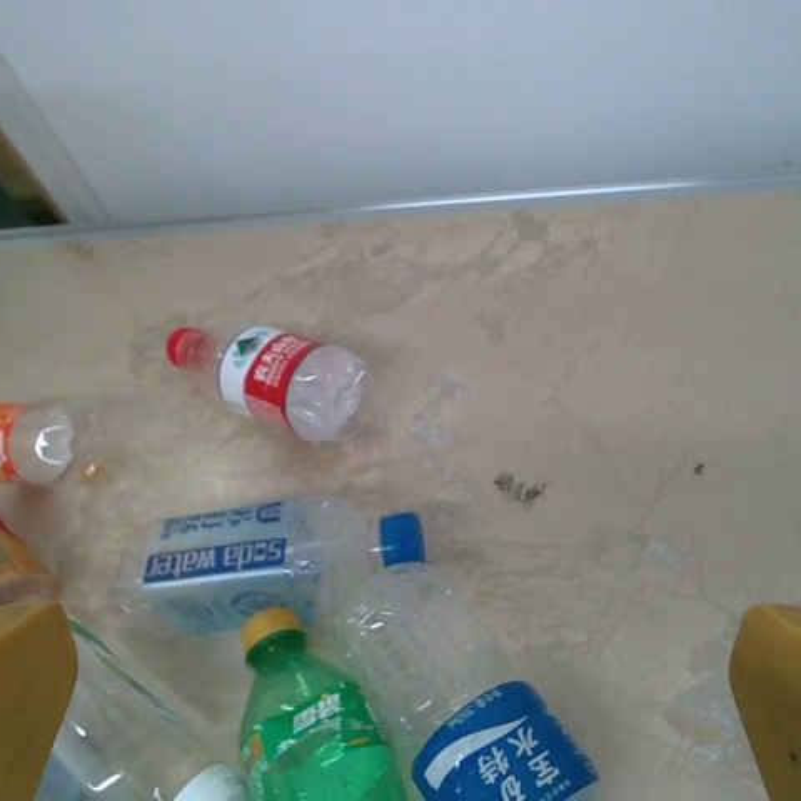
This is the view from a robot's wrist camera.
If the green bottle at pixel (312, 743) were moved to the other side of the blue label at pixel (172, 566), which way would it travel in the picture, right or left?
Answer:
left
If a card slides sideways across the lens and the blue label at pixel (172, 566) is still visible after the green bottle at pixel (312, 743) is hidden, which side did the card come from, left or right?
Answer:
right
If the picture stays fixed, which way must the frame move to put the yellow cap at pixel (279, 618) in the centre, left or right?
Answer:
left
